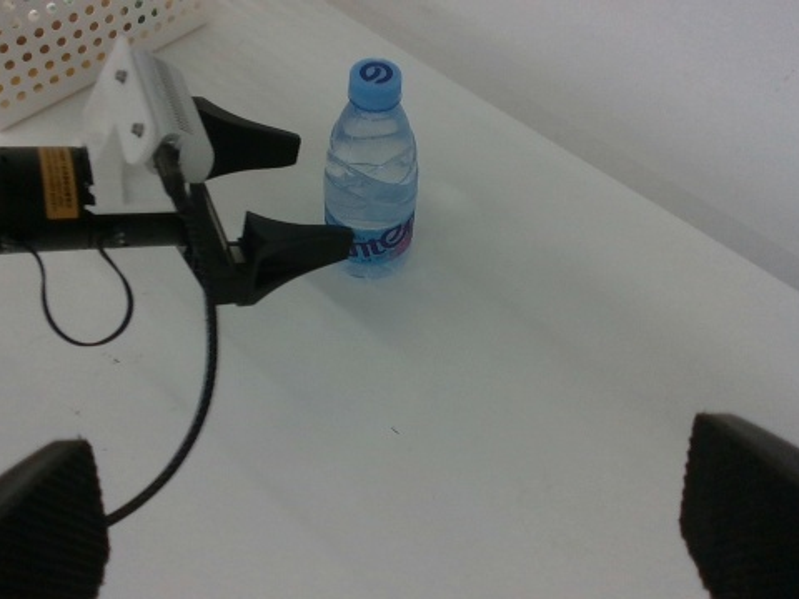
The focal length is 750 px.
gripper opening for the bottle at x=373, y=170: 6.1 cm.
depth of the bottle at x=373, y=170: 48.5 cm.
